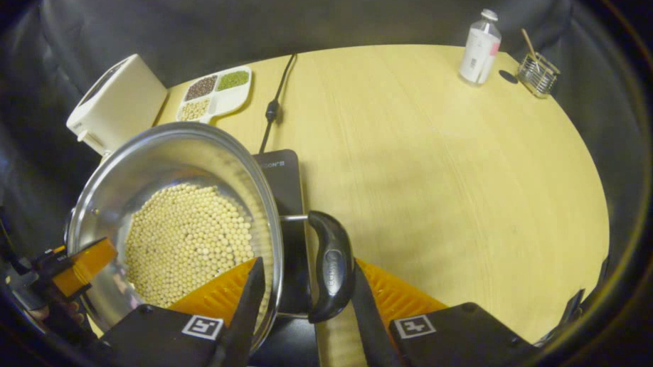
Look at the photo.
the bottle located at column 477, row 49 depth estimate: 27 cm
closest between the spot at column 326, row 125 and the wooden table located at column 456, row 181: The wooden table located at column 456, row 181
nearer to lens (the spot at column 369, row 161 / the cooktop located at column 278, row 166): The cooktop located at column 278, row 166
